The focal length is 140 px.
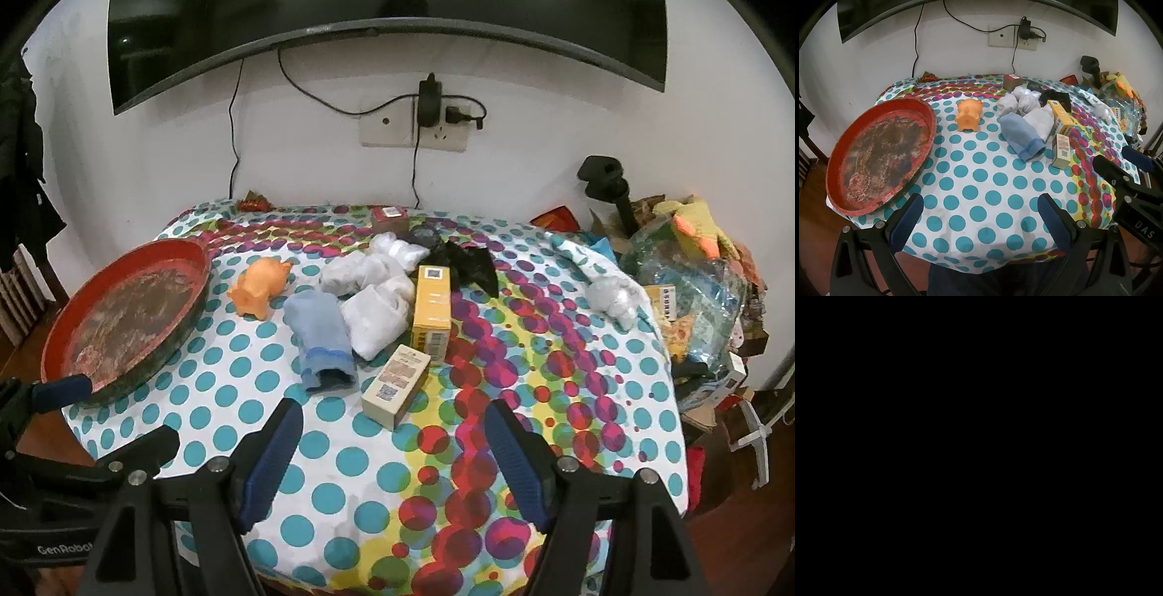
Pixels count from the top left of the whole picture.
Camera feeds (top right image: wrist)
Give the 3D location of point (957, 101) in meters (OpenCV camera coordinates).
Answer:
(-0.062, -0.142, 0.358)

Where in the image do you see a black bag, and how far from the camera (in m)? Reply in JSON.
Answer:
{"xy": [1056, 96], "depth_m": 0.315}

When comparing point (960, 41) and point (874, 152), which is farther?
point (960, 41)

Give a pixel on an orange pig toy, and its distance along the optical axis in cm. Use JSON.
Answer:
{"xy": [970, 114], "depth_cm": 25.8}

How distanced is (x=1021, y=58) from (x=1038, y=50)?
0.245 ft

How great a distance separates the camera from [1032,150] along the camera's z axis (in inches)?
8.80

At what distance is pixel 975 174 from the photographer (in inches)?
9.15

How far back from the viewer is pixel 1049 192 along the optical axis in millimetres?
208

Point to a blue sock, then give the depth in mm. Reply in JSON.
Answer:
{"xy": [1023, 135], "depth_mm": 225}

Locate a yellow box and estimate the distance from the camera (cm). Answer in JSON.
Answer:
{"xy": [1063, 118], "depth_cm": 23.9}

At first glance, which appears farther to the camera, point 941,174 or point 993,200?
point 941,174

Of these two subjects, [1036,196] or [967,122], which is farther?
[967,122]

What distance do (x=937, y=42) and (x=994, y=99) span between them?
297 millimetres

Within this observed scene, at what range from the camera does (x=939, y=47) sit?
36.4 cm

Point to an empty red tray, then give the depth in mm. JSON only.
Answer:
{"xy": [933, 122], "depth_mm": 253}

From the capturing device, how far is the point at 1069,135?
0.925 feet

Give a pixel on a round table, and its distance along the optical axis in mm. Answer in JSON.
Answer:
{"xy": [981, 182], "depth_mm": 224}

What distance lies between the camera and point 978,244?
0.166m

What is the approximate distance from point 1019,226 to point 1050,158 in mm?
140

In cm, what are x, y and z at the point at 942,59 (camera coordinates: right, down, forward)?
(-13.5, -34.0, 40.8)

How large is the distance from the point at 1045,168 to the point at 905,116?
359mm

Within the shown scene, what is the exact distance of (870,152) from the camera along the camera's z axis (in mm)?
262

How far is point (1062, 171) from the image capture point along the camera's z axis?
9.04 inches
